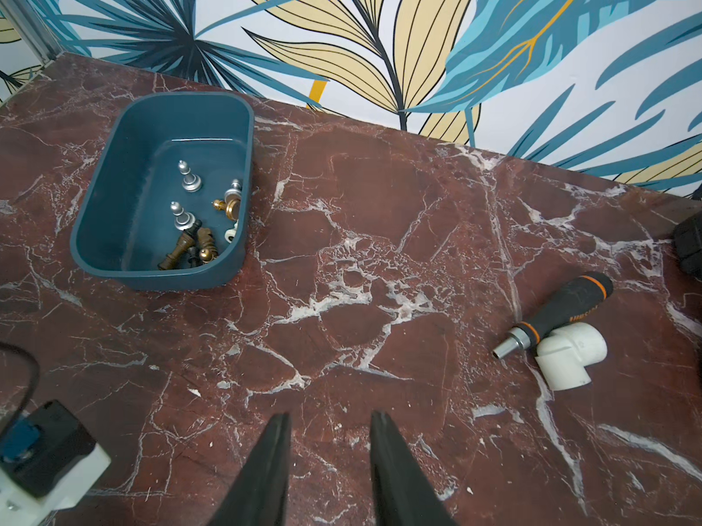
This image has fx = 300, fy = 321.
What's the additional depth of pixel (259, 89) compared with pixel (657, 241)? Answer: Around 0.069 meters, I think.
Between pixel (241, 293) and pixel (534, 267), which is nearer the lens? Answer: Pixel (241, 293), I think.
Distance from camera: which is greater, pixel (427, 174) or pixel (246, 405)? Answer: The farther one is pixel (427, 174).
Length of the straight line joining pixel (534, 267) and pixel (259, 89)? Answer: Looks like 0.483 meters.
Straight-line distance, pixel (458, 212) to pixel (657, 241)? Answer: Straight line: 0.258 meters.
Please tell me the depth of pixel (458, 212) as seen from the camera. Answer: It's 0.408 meters away.
